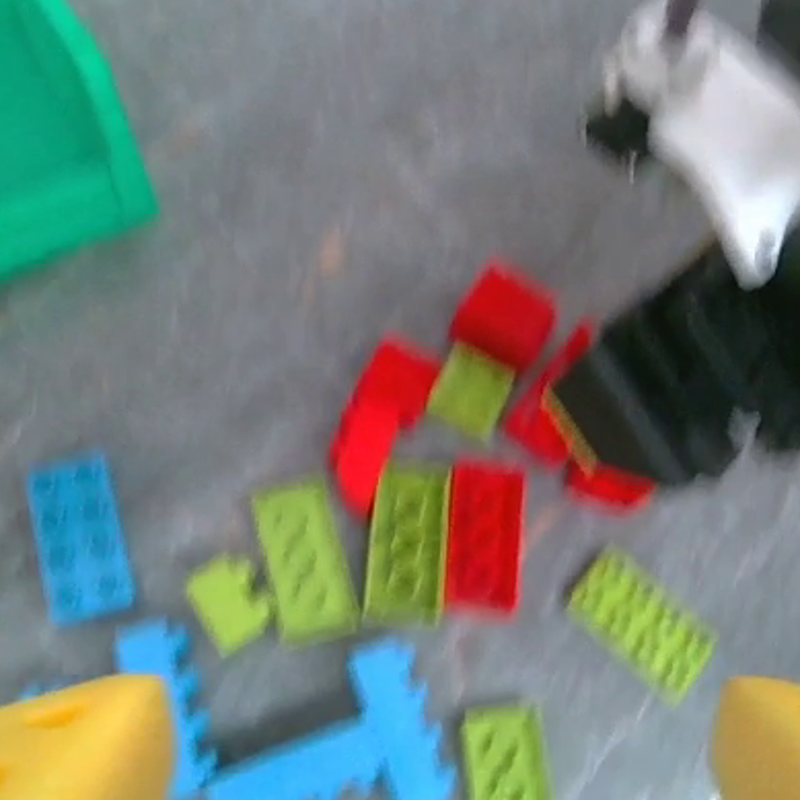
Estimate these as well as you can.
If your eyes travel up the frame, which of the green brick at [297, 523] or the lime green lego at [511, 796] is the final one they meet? the green brick
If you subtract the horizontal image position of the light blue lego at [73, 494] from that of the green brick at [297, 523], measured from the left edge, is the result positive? yes
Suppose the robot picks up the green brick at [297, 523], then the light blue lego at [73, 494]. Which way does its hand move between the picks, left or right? left
